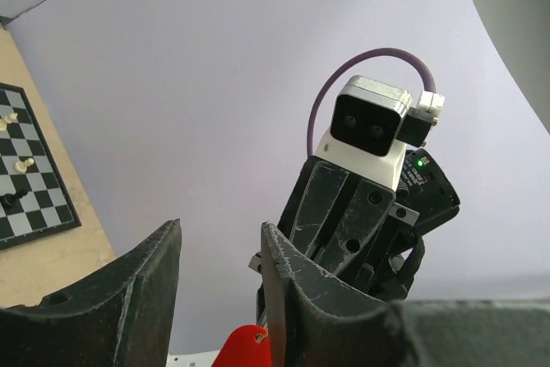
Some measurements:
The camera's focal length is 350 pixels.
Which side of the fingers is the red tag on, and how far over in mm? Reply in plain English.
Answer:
To be in line with the red tag, the fingertips should slide 14 millimetres to the right.
